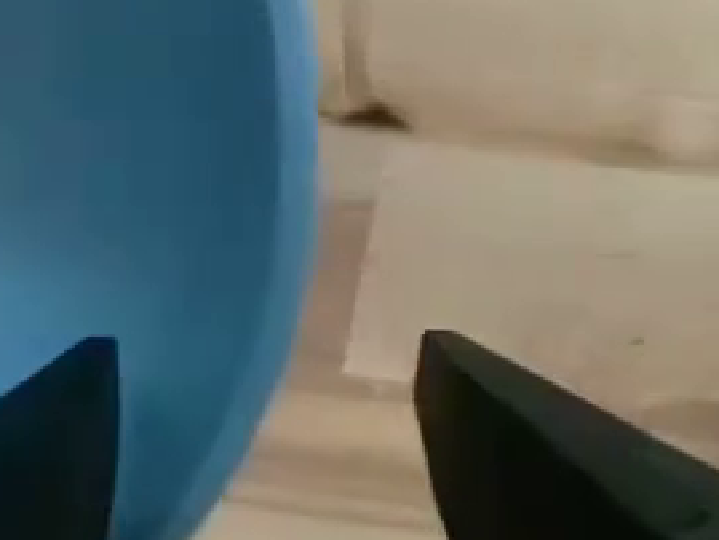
### how far away is pixel (330, 105) from the camera in this shot
No need to be exact.
The depth is 6 inches.

### From the camera's point of view, which is nearer: pixel (453, 76) or pixel (420, 535)?
Pixel (453, 76) is in front.

### checking depth order, pixel (100, 426) or pixel (49, 215) nearer the camera?
Pretty sure it's pixel (100, 426).

### Checking: how far is pixel (97, 442) from my camera right now? No need to be exact.
Estimated at 3 inches.

### Looking at this photo, what's the depth of pixel (706, 244)? No need to be exact.
6 inches, roughly.

### Measure how far pixel (453, 76) and pixel (97, 442) are from each other. No need to be exact.
Around 3 inches.

### Let me check the distance from pixel (330, 105) to pixel (100, 426). No need to be exact.
Roughly 3 inches.

